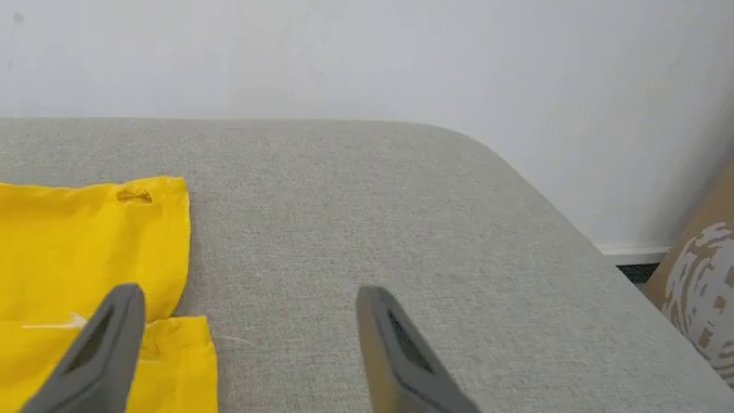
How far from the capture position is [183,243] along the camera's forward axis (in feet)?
0.89

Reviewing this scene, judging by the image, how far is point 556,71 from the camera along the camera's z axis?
703 mm

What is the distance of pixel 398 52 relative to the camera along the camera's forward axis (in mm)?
630

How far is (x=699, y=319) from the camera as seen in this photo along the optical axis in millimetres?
827

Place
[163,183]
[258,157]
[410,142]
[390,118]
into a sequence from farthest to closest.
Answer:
[390,118] → [410,142] → [258,157] → [163,183]

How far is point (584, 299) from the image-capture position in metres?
0.34

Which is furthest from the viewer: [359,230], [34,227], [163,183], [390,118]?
[390,118]

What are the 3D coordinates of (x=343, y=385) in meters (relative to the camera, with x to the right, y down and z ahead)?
(-0.011, 0.080, 0.238)

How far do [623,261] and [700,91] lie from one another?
283 mm

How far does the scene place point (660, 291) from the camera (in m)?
0.89

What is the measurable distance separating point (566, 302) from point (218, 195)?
21.8cm

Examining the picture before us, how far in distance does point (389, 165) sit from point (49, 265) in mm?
266

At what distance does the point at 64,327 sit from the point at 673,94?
2.595 feet

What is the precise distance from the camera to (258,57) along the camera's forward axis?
1.910 feet

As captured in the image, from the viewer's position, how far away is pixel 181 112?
590 mm

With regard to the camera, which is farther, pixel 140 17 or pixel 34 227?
pixel 140 17

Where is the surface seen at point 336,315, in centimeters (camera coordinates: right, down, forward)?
(-1.6, 5.6, 27.2)

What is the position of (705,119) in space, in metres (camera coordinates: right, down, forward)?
(0.446, -0.115, 0.818)

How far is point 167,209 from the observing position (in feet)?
0.97

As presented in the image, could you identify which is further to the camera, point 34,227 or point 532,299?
point 532,299

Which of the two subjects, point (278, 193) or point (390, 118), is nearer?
point (278, 193)

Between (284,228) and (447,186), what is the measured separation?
0.15 meters

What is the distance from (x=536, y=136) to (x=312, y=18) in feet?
1.13
